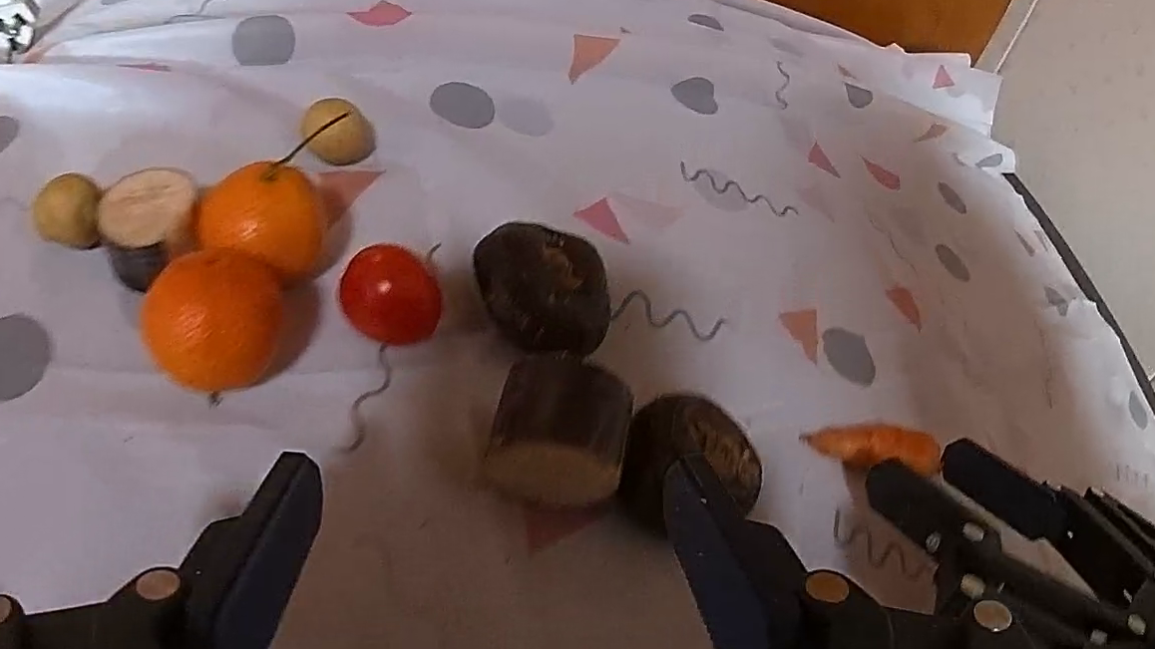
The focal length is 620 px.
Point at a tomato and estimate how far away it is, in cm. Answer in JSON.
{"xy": [391, 293], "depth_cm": 16.8}
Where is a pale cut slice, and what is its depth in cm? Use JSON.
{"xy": [147, 210], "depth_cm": 16.2}
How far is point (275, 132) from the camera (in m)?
0.230
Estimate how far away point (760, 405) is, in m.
0.196
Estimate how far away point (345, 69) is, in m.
0.267
